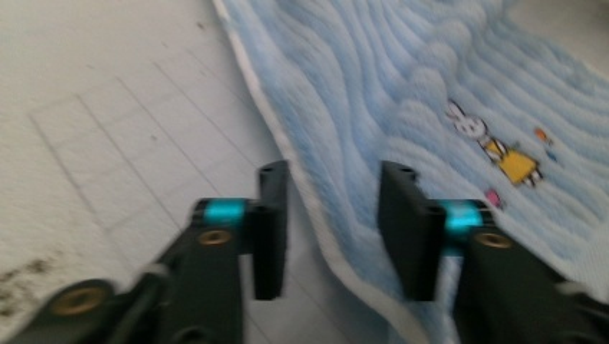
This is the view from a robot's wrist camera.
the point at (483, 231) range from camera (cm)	7
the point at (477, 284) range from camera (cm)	6
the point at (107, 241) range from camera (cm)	11
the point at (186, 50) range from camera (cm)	17
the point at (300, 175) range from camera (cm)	11
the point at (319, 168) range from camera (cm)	12
